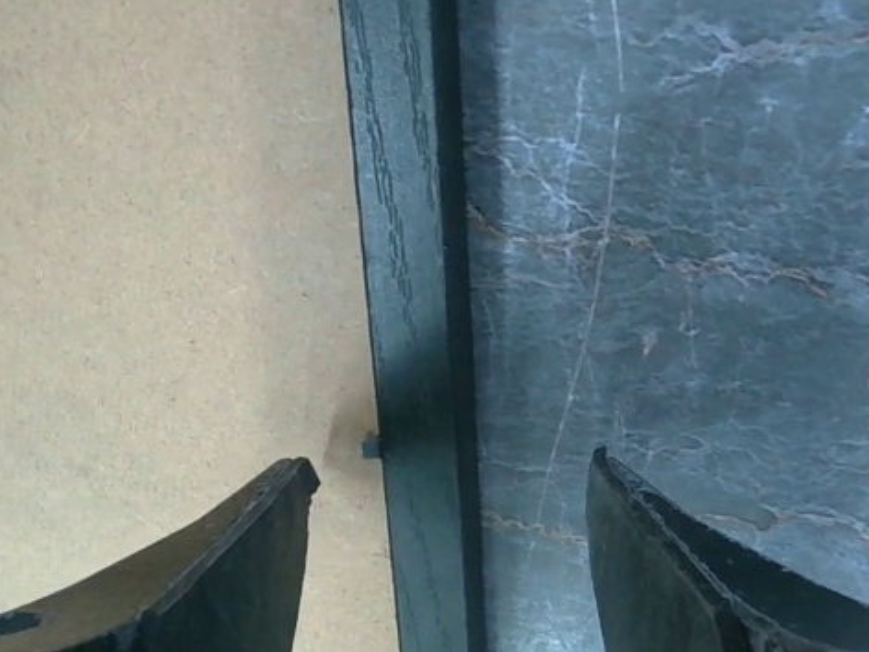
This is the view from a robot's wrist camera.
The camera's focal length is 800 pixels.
Q1. Sideways distance, fingertips to the plain tan backing board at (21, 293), in inches? Return JSON. Positive means right.
A1. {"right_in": -3.6}

Q2. Along the approach direction, how far must the gripper still advance to reach the plain tan backing board, in inches? Return JSON.
A2. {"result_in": 1.6}

